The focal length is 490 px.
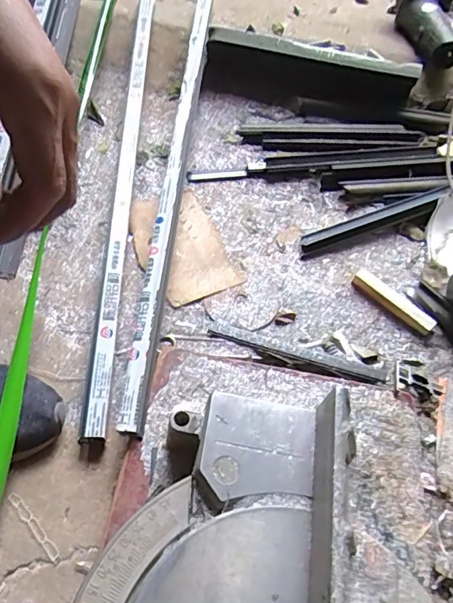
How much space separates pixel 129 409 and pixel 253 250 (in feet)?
1.081

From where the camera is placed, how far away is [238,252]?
74.6cm

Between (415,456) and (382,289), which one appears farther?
(382,289)

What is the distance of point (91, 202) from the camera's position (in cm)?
77.9

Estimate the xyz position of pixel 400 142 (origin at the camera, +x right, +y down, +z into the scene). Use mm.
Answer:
(305, -280, 882)

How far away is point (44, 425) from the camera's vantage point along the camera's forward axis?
537 mm

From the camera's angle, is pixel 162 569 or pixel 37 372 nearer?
pixel 162 569

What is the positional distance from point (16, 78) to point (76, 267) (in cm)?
50.7

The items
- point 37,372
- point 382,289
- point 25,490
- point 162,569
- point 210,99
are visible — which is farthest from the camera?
point 210,99

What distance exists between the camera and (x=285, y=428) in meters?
0.491

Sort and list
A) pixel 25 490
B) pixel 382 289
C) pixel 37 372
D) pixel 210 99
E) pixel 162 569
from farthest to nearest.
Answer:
pixel 210 99 → pixel 382 289 → pixel 37 372 → pixel 25 490 → pixel 162 569

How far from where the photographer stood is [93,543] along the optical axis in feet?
1.667

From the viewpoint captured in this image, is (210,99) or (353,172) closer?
(353,172)

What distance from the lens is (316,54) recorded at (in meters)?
0.887

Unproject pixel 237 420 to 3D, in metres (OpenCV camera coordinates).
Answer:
(0.011, 0.119, 0.488)

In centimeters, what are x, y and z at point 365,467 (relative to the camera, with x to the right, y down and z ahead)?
(14.9, 17.9, 52.9)

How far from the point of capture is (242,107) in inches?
36.24

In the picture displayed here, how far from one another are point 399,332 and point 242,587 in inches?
16.09

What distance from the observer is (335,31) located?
101.0 centimetres

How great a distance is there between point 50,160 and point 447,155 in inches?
32.14

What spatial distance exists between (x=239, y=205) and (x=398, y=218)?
10.00 inches

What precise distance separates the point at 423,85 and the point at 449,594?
816mm

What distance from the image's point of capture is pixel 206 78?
941mm
